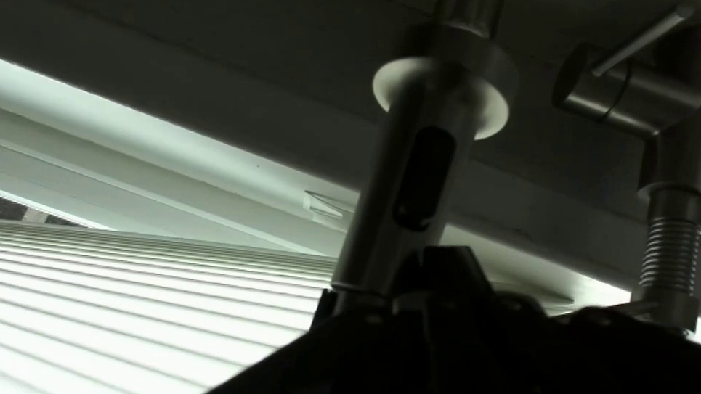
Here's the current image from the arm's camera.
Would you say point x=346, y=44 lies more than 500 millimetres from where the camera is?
no
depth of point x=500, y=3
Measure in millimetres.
about 345 millimetres
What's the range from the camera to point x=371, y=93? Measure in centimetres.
about 39.0 centimetres
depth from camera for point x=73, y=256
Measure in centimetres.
about 36.1 centimetres
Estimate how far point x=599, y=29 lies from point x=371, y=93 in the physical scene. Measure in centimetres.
about 16.6 centimetres
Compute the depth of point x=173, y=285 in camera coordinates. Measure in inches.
about 14.3 inches
